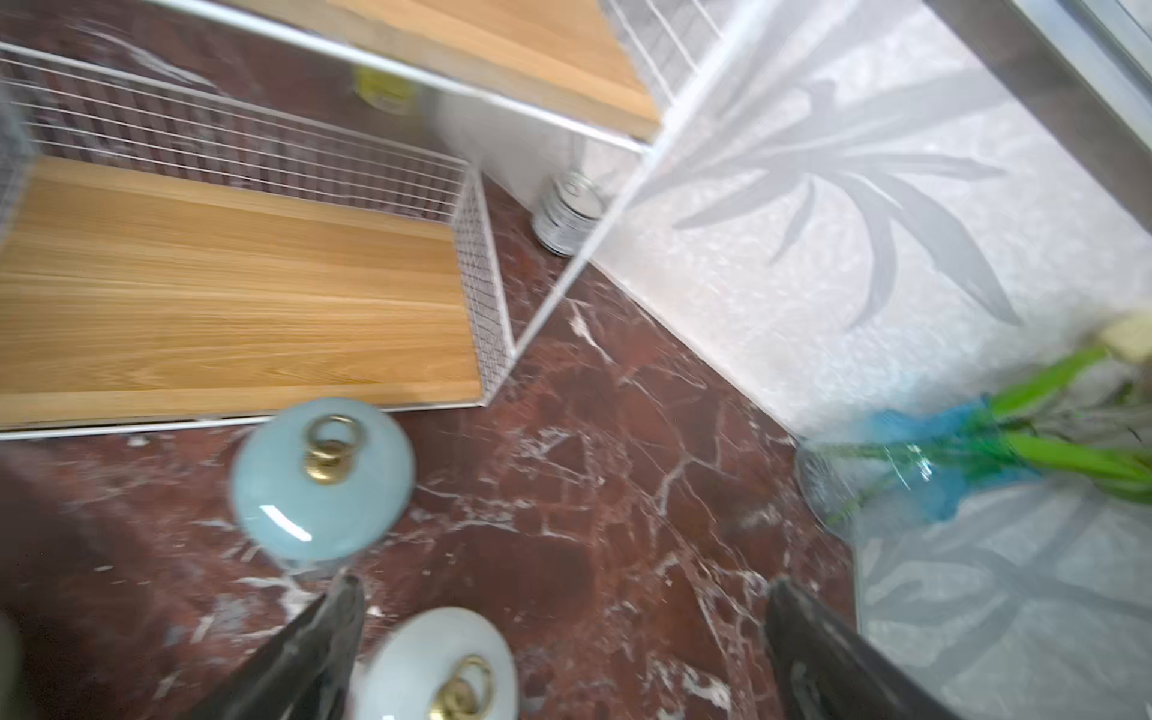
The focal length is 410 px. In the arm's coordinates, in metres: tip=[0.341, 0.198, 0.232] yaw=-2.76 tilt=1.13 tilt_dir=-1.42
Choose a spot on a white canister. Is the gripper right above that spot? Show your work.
White canister: at (435, 660)
Spot straight below the gripper: (436, 632)
Offset right in the image ~ 0.001 m
Offset up in the image ~ -0.011 m
Image right, in the arm's axes = (cos(yaw), sin(yaw)) = (cos(-2.76), sin(-2.76)) = (-0.928, -0.372)
Image up, in the arm's axes = (-sin(yaw), cos(yaw)) = (0.372, -0.928)
Move = offset right * image right + offset up * image up = 0.001 * (-0.928, -0.372) + (-0.011) * (0.372, -0.928) = (-0.005, 0.010) m
Goal = tip + move = (0.341, 0.198) + (-0.005, 0.010) = (0.336, 0.208) m
Length of the move = sqrt((-0.005)**2 + 0.010**2) = 0.011 m
Lined up (within 0.02 m)? 0.011 < 0.02, so yes
